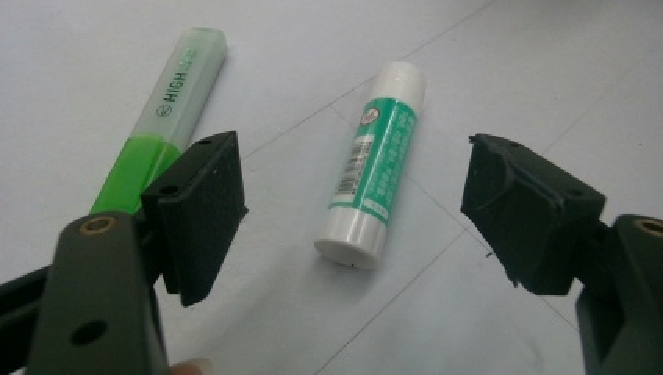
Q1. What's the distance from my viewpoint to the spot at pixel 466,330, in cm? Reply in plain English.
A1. The range from the camera to the spot at pixel 466,330 is 12.7cm.

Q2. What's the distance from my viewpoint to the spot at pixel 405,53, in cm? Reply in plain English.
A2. The range from the camera to the spot at pixel 405,53 is 19.9cm.

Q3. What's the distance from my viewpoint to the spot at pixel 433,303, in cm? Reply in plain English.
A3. The range from the camera to the spot at pixel 433,303 is 13.1cm.

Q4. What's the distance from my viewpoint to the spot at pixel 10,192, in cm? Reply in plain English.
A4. The range from the camera to the spot at pixel 10,192 is 15.1cm.

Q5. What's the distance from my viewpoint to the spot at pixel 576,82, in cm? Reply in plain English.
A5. The range from the camera to the spot at pixel 576,82 is 19.1cm.

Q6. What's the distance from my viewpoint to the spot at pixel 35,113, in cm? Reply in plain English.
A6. The range from the camera to the spot at pixel 35,113 is 17.3cm.

